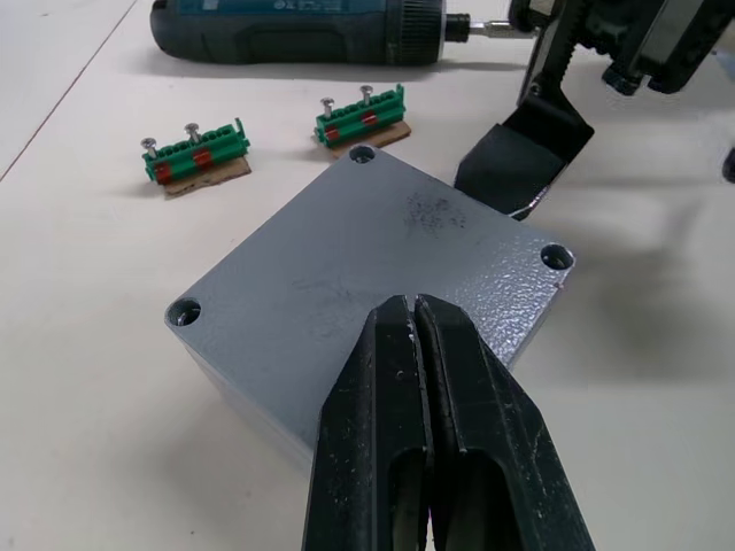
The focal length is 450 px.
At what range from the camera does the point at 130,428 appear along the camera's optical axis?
0.494ft

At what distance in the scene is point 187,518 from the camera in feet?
0.441

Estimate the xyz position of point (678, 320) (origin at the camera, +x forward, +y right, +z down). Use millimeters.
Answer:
(171, 119, 17)

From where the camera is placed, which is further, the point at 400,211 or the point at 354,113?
the point at 354,113

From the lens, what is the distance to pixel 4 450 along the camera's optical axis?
0.482 ft

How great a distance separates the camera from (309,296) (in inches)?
4.39

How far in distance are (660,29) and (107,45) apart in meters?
0.324

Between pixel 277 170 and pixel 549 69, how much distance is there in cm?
13.0

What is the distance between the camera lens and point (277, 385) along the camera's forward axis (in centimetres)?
10.0

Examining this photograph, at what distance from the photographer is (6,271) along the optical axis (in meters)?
0.191

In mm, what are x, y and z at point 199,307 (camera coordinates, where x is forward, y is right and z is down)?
(113, -43, 8)

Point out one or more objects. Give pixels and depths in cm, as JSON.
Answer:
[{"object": "grey lid", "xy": [368, 247], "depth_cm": 11.9}]

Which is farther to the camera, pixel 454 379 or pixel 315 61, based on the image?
pixel 315 61

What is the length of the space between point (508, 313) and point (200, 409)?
0.355 ft

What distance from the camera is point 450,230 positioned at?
125 millimetres

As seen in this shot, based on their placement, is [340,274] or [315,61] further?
[315,61]

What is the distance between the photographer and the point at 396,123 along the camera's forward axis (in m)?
0.239

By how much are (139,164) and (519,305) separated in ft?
0.671
